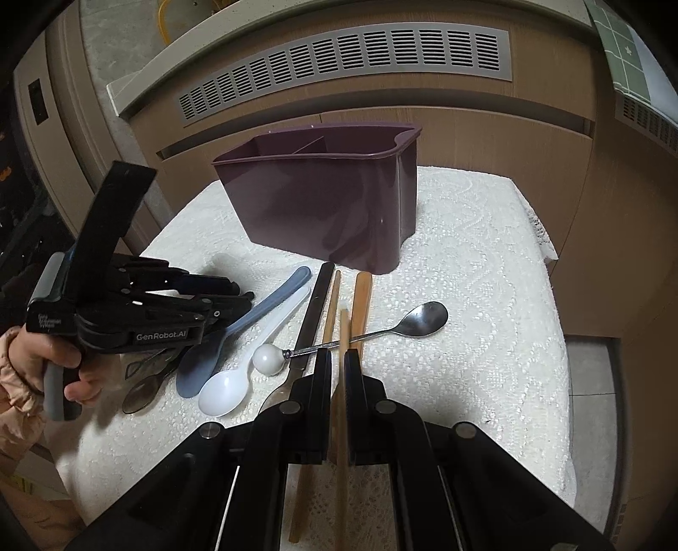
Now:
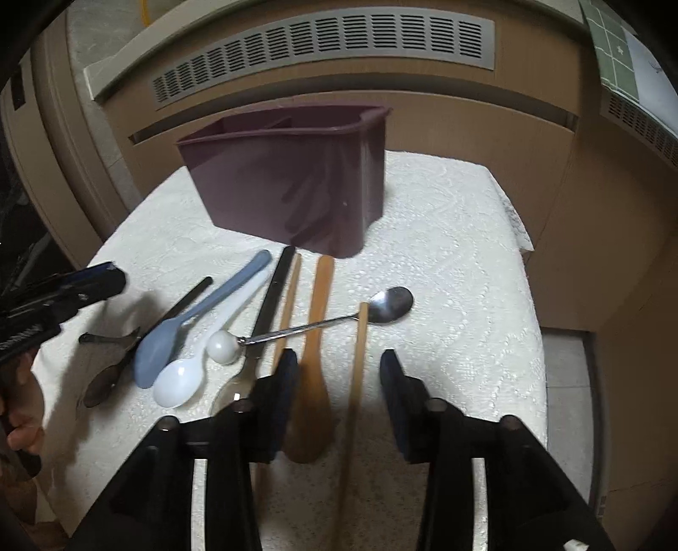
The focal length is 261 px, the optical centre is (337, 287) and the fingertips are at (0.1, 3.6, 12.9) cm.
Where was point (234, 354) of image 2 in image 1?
[280, 366]
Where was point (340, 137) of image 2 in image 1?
[377, 160]
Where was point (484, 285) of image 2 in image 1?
[512, 298]
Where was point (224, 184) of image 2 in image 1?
[262, 202]
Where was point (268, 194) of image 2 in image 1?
[305, 212]
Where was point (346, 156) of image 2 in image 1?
[383, 177]
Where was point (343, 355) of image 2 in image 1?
[383, 366]
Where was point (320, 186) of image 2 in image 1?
[355, 205]
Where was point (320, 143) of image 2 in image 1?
[358, 165]
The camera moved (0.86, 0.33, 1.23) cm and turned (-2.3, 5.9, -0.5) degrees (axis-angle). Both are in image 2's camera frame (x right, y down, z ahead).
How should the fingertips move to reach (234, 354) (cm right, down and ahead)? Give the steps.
Same point in image 1: (280, 366)
Lens distortion: too large to triangulate
Depth ≈ 15.2 cm
Right of the camera ≈ -6.5 cm
Down from the camera ≈ 4.3 cm
From the fingertips = (right, down, depth) - fingertips = (-6.5, 4.3, 15.2) - (0.1, 3.6, 12.9) = (-6.6, 0.7, 2.3) cm
Would the fingertips close on that exact spot? no
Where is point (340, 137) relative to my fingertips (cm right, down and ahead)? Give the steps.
Same point in image 1: (377, 160)
Lens distortion: too large to triangulate
Depth ≈ 12.9 cm
Right of the camera ≈ 0.1 cm
Down from the camera ≈ -8.5 cm
From the fingertips = (right, down, depth) - fingertips = (0.1, -8.5, 12.9) - (0.1, 3.6, 12.9) = (0.0, -12.1, 0.0) cm
Would the fingertips close on that exact spot? no
